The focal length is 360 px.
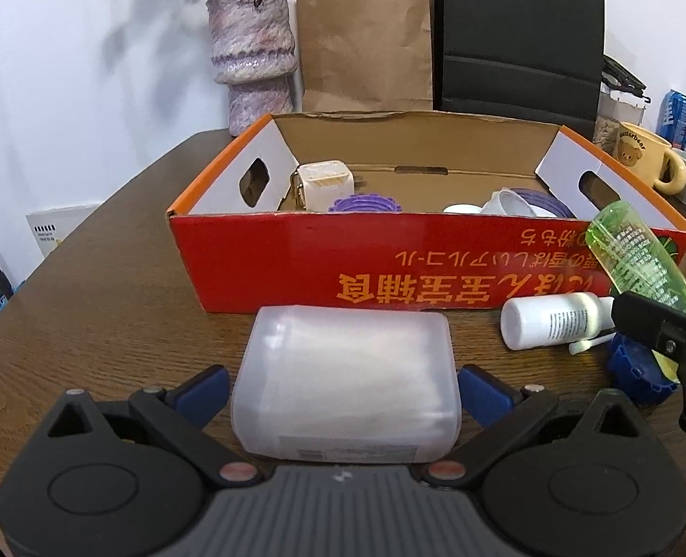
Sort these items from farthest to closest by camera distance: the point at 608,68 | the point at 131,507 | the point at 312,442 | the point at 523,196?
the point at 608,68
the point at 523,196
the point at 312,442
the point at 131,507

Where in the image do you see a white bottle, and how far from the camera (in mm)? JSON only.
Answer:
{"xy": [550, 320], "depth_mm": 163}

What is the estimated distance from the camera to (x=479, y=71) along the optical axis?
0.414 meters

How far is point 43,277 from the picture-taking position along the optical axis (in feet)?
0.857

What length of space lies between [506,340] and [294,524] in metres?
0.166

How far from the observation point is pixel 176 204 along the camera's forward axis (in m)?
0.177

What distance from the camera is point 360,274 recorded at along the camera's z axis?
0.607 ft

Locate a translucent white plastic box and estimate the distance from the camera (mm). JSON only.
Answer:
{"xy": [347, 382], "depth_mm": 128}

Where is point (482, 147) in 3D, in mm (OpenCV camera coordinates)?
(153, -144, 353)

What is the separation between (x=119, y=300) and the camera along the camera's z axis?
9.11 inches

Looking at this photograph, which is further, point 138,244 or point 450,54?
point 450,54

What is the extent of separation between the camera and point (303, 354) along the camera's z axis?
0.449ft

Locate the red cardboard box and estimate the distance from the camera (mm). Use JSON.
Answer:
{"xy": [423, 272], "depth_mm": 182}

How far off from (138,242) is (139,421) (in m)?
0.267

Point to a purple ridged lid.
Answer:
[364,203]

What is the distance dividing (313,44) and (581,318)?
532 mm

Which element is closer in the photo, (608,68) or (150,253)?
(150,253)

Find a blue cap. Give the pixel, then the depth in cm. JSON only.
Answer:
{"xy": [636, 371], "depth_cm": 13.5}

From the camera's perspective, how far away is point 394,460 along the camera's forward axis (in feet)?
0.393

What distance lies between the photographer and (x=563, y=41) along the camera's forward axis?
354mm

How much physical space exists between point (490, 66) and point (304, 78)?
29.1cm

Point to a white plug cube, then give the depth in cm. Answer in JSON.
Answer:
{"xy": [318, 182], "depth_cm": 28.8}

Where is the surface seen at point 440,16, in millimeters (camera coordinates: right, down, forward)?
(138, -372, 394)
